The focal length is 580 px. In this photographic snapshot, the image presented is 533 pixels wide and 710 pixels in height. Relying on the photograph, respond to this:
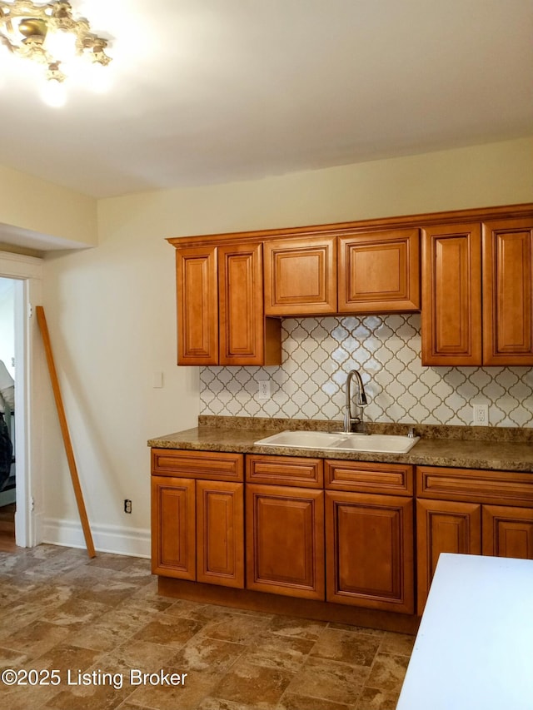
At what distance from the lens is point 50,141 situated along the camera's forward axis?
3121mm

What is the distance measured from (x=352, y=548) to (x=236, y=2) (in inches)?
96.7

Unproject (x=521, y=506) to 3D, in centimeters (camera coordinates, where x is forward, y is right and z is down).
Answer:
(263, 117, 69)

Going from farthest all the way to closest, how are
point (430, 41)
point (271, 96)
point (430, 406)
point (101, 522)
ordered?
point (101, 522)
point (430, 406)
point (271, 96)
point (430, 41)

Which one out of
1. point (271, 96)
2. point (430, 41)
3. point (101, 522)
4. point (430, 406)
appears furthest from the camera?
point (101, 522)

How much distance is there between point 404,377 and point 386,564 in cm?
109

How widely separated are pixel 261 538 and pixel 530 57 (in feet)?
8.47

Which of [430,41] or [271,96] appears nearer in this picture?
[430,41]

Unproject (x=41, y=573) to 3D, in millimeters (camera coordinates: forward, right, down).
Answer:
(3791, -1485, 1443)

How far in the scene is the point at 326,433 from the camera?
3.54 meters

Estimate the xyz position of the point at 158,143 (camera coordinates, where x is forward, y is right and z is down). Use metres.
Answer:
(3.17, -0.59, -1.16)

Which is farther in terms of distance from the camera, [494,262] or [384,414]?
[384,414]

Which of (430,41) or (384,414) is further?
(384,414)

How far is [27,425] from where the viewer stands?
4.40m

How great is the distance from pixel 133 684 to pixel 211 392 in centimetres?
189

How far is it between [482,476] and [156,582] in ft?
6.98

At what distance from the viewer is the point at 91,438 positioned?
433cm

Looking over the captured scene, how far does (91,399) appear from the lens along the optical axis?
4.34 meters

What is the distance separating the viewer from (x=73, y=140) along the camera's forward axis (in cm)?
311

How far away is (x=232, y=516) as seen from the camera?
320cm

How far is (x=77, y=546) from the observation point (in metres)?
4.34

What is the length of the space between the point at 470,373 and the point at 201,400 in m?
1.77

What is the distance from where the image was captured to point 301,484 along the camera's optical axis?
3.06 m
